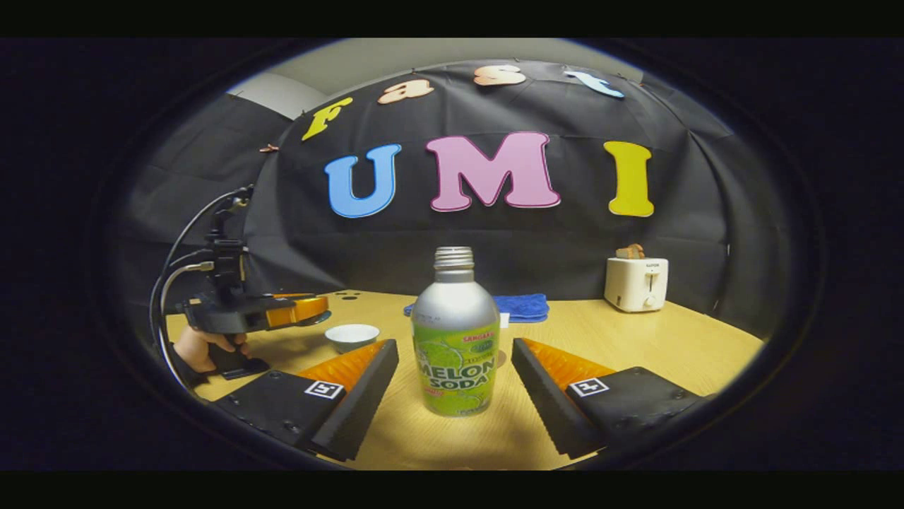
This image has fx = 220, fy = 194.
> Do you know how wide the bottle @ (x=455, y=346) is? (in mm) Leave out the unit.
57
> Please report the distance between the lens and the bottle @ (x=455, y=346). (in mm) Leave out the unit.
128
